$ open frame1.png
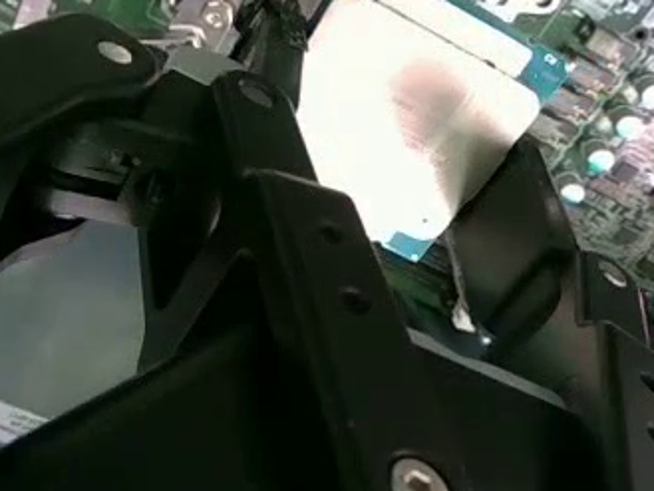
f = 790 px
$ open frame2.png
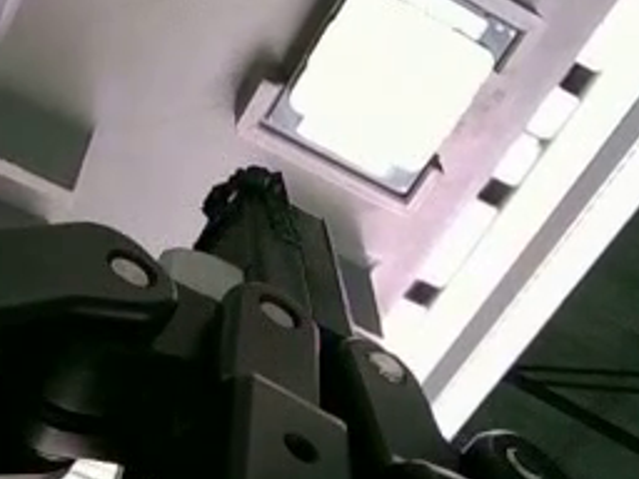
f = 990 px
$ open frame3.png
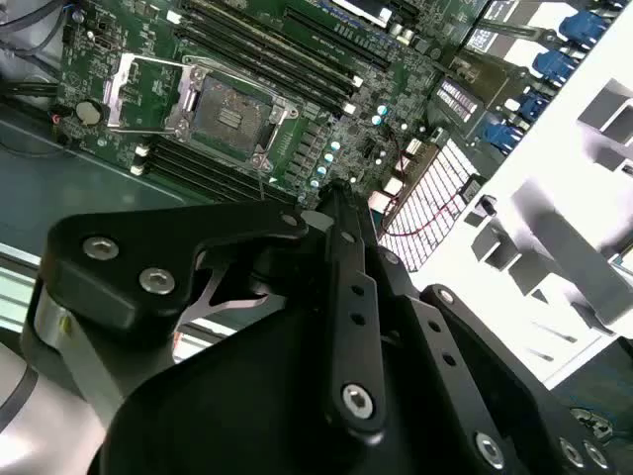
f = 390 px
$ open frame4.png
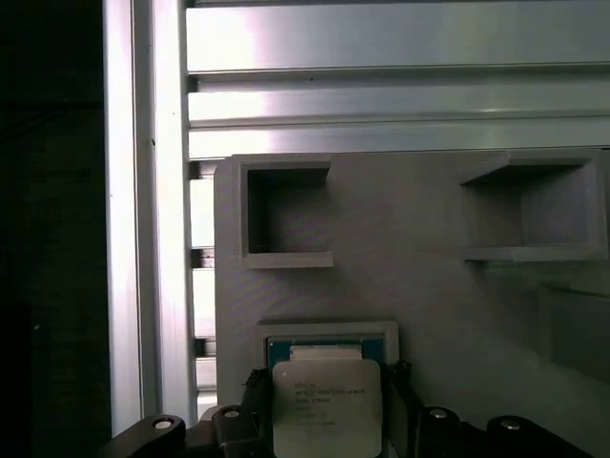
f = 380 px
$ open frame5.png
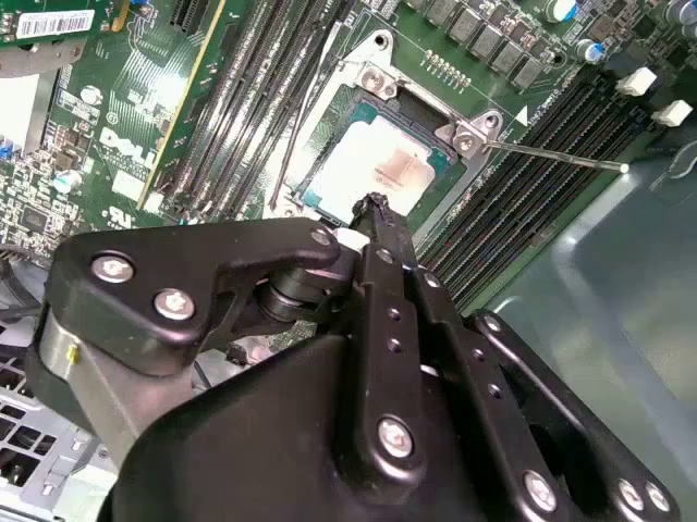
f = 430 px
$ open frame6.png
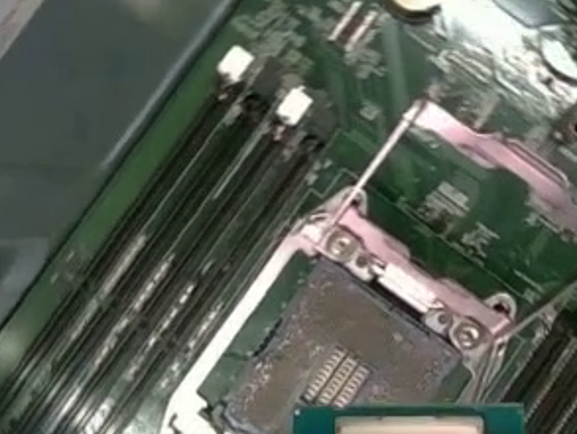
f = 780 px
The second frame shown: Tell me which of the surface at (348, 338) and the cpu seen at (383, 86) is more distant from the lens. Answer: The cpu seen at (383, 86).
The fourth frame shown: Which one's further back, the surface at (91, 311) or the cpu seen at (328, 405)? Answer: The surface at (91, 311).
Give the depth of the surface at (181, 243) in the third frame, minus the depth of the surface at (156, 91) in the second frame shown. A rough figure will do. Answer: -192 mm.
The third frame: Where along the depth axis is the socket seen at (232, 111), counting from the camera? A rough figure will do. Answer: 336 mm.
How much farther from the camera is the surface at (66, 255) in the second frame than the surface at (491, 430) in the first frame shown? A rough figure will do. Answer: 26 mm.
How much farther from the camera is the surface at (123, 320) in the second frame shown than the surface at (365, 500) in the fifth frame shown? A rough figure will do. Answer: 48 mm.
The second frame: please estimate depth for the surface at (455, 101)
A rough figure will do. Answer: 270 mm.
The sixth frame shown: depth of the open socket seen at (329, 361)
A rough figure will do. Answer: 236 mm.
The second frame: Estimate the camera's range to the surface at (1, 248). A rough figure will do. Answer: 106 mm.
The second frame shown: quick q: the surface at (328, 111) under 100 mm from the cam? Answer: No.
